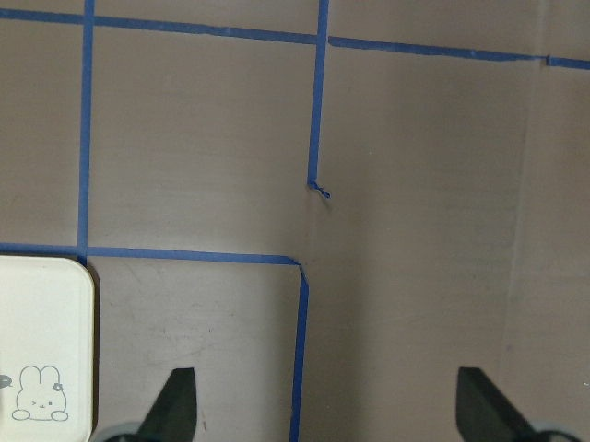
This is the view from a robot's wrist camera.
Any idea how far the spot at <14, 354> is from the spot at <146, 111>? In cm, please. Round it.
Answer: 30 cm
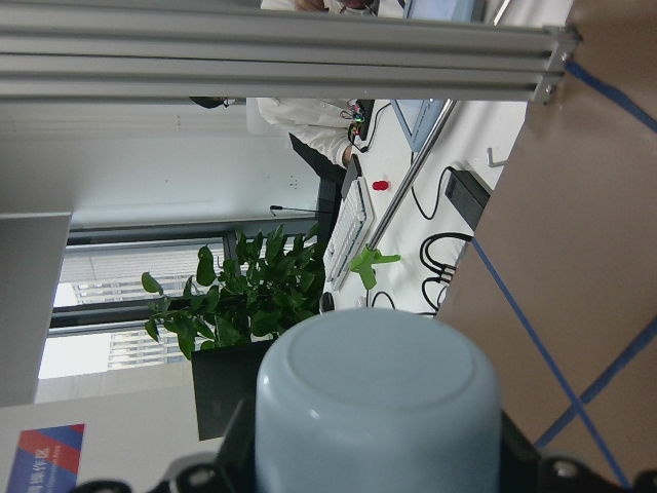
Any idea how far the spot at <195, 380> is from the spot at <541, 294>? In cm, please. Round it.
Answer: 73 cm
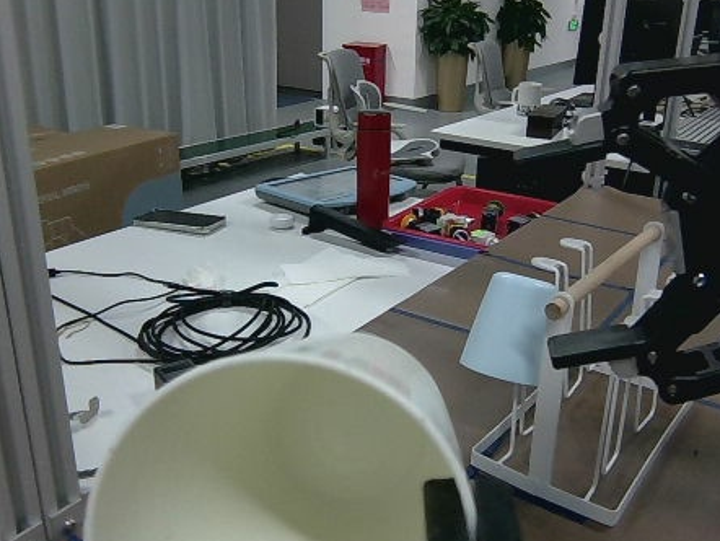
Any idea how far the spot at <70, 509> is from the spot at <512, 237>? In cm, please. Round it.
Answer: 79 cm
